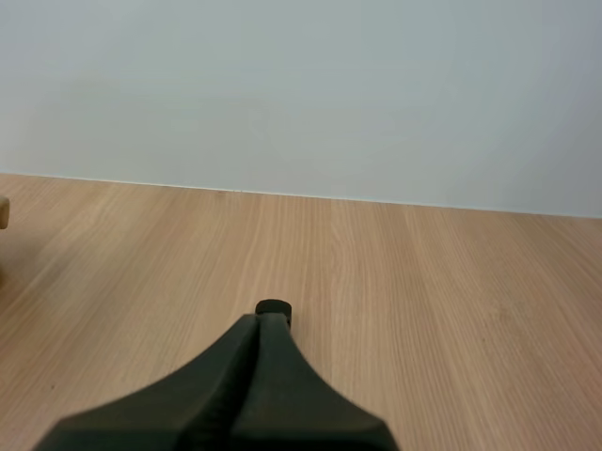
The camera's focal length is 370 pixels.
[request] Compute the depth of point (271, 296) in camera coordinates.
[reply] 0.30m.
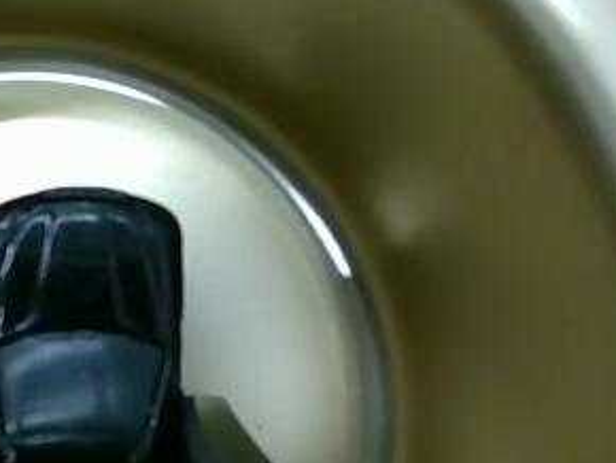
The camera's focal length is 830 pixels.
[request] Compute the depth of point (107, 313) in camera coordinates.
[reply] 0.10m.
